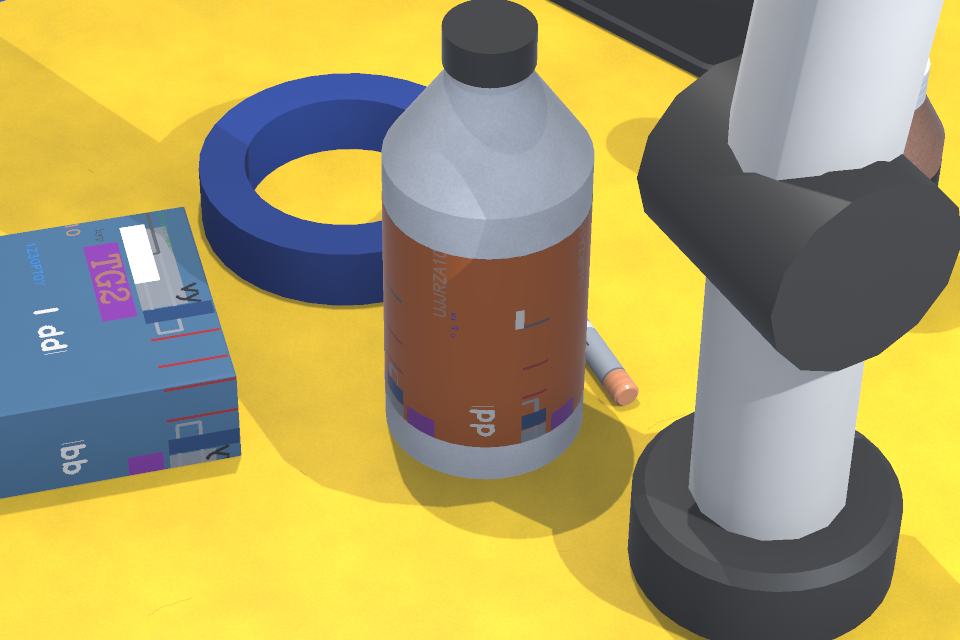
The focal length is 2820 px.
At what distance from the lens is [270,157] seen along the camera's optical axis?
1.078m

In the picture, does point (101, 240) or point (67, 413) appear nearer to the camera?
point (67, 413)

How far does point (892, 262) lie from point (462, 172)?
0.479ft

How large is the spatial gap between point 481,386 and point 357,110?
19.0cm

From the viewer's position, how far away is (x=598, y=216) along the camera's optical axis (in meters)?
1.065

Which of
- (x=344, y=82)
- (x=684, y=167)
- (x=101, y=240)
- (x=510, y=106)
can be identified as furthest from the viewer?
(x=344, y=82)

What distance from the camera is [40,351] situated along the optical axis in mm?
947

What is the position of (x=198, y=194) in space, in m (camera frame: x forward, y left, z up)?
(1.072, 0.107, 0.048)

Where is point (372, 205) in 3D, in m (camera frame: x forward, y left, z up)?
(1.068, 0.041, 0.043)

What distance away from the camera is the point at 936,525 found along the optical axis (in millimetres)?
943

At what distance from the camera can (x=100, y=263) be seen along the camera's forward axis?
3.220 ft

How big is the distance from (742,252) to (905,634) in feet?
0.555

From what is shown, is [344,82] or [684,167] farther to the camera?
[344,82]

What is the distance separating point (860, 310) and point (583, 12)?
370 millimetres

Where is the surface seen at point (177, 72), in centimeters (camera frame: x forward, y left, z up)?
(113.1, 12.1, 9.9)

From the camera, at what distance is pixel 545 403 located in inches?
37.13

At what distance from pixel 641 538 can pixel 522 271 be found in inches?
3.68

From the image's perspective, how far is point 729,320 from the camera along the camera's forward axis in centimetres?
83.9

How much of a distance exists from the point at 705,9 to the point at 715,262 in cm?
35.5

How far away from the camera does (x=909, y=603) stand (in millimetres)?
916

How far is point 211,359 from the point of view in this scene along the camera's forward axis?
3.098 ft

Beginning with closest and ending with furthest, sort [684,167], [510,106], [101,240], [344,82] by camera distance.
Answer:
[684,167]
[510,106]
[101,240]
[344,82]

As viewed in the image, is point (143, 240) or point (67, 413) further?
point (143, 240)
